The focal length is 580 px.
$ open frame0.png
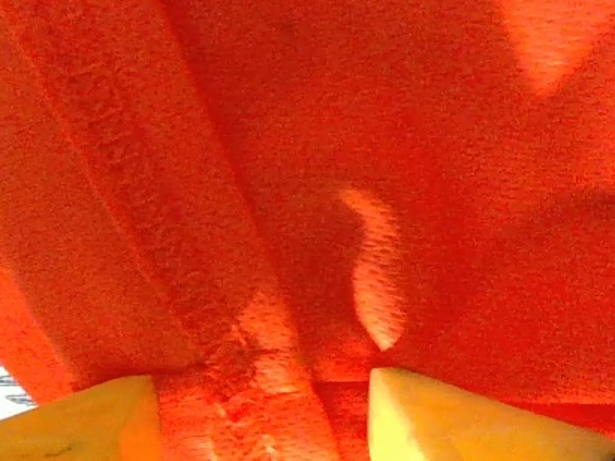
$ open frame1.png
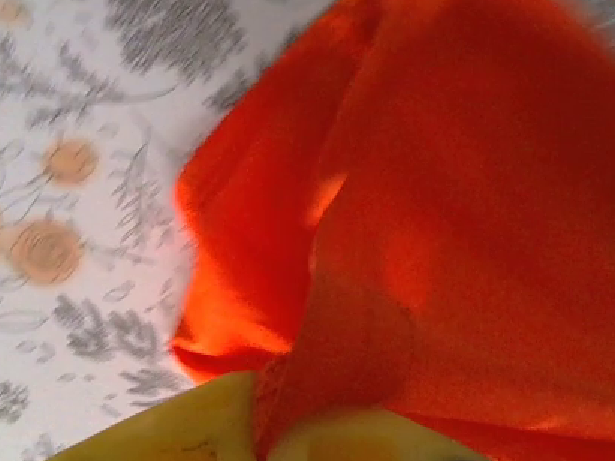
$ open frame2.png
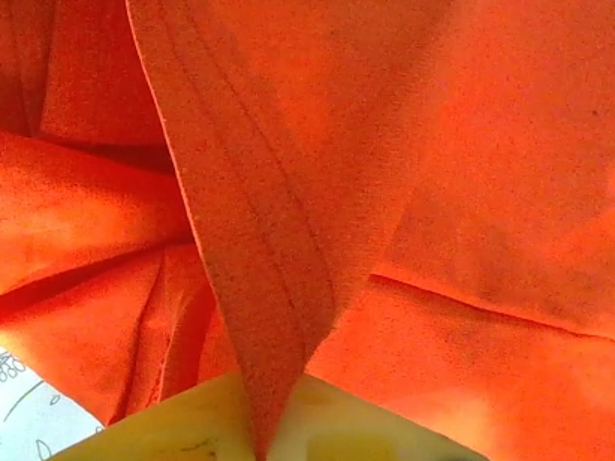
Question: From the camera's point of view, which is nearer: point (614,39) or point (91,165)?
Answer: point (91,165)

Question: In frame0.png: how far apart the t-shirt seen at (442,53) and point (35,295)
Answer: 2.9 inches

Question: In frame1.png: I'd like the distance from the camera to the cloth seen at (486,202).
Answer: 11.1 inches

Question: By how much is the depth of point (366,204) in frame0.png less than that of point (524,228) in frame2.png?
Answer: 6.3 inches

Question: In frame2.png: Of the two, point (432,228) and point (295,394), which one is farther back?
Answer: point (432,228)

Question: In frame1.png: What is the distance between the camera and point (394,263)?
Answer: 10.2 inches

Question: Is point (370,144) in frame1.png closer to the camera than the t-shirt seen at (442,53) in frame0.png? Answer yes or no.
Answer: no

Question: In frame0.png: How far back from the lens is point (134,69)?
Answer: 3.0 inches

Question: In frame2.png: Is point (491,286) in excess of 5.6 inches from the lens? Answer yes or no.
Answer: yes

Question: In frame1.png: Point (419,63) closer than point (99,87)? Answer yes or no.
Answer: no

